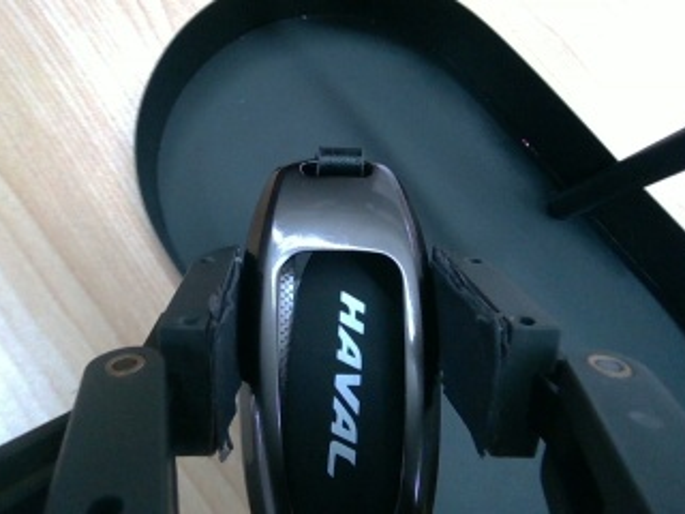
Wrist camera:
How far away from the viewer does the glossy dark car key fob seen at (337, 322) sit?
8.4 centimeters
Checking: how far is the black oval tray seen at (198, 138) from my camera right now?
19.2 centimeters
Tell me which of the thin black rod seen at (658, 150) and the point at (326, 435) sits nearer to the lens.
the point at (326, 435)
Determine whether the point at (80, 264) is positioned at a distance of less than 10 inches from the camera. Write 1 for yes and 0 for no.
1
